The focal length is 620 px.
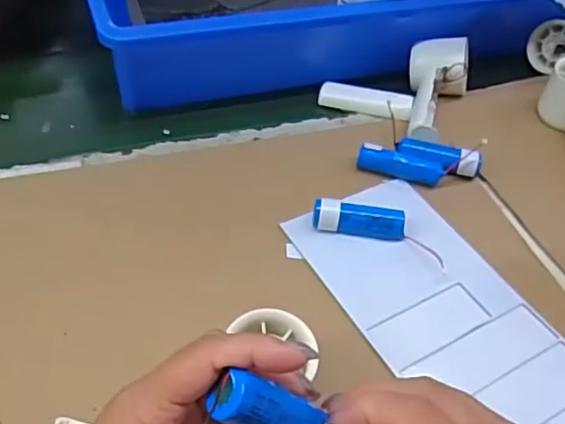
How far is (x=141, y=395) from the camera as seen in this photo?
256mm

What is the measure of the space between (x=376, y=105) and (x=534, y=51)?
0.750ft

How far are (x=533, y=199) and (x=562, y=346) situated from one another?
0.483ft

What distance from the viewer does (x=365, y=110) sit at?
0.62m

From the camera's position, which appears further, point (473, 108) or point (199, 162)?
point (473, 108)

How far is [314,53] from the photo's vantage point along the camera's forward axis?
648 millimetres

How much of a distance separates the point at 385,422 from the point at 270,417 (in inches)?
1.88

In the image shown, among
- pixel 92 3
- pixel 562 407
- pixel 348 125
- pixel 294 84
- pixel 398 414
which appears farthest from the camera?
pixel 294 84

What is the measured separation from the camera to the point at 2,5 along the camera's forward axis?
0.74m

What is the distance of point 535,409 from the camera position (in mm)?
414

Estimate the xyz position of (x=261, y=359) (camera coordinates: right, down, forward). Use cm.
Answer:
(-0.9, 6.1, 25.8)

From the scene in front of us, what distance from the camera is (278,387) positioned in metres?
0.27

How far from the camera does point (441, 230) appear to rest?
20.17 inches

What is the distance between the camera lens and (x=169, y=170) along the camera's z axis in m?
0.54

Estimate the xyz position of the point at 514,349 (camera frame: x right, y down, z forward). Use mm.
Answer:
(163, 96, 442)

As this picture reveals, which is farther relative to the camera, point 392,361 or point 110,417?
point 392,361

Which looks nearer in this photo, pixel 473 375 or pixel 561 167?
pixel 473 375

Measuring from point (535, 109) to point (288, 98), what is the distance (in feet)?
0.81

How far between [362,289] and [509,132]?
24.4 cm

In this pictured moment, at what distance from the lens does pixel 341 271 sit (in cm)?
47.5

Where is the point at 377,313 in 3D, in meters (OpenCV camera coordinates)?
(0.069, 0.073, 0.454)

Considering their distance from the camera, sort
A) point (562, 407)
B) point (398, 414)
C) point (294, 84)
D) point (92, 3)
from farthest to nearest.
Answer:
point (294, 84), point (92, 3), point (562, 407), point (398, 414)

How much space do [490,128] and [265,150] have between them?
219 mm
